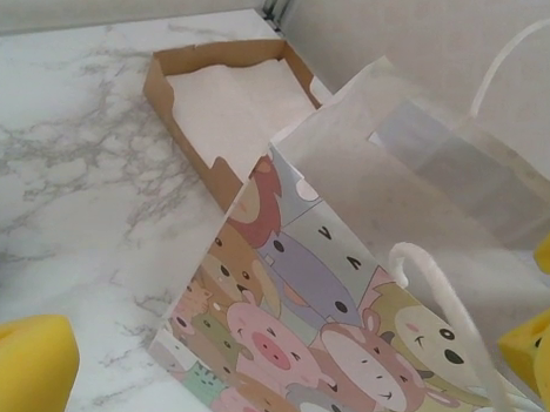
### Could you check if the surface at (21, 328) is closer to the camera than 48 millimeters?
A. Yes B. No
B

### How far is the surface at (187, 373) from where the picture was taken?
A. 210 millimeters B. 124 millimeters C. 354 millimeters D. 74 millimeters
C

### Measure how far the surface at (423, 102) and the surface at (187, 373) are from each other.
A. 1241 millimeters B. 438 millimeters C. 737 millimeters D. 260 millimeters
D

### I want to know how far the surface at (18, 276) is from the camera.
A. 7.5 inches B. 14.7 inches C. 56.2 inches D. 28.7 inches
B

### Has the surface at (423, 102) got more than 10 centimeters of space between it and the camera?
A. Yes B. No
A

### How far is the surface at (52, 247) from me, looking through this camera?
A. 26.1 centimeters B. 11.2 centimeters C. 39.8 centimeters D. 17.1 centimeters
C

